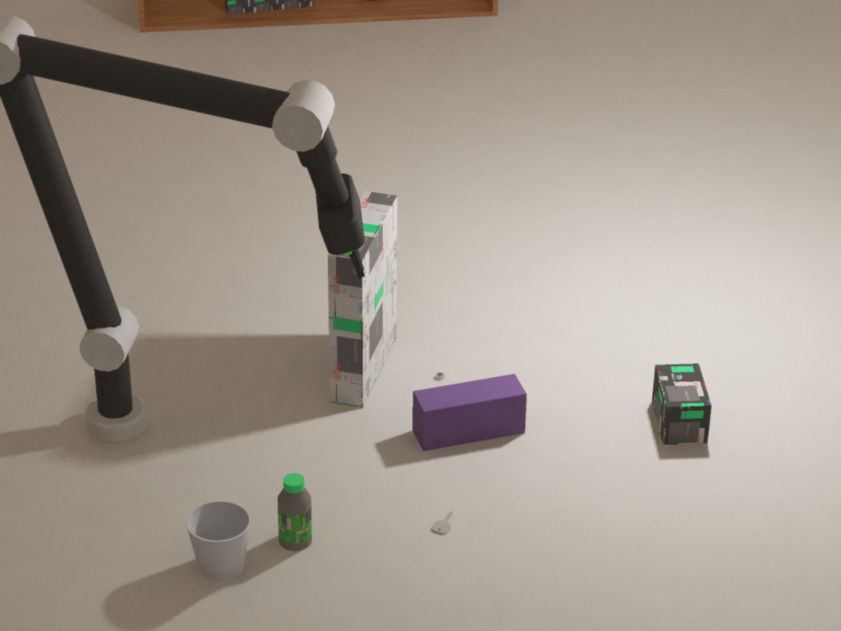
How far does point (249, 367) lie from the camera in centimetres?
345.8

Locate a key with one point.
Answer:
[442,525]

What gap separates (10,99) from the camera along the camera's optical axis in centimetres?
299.5

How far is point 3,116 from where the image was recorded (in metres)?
4.146

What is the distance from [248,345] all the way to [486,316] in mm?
404

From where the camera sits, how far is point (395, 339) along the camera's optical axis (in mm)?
3522

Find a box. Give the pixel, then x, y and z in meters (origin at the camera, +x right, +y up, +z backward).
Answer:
[363,305], at (-0.087, 0.016, -3.265)

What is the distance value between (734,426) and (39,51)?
1.215 meters

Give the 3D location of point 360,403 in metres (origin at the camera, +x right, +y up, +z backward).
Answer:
(-0.094, -0.138, -3.365)

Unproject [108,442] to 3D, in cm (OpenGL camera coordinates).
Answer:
(-47.9, -19.5, -328.6)

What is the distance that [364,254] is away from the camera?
10.594ft

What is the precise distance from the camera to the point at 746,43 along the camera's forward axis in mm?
4442

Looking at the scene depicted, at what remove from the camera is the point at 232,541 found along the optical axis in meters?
2.976

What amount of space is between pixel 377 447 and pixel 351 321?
0.646ft

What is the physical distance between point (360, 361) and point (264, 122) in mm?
542

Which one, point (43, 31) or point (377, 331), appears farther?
point (43, 31)

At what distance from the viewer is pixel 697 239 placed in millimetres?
3799

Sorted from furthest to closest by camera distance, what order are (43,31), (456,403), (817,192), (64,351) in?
(43,31) → (817,192) → (64,351) → (456,403)

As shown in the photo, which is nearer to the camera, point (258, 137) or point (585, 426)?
point (585, 426)
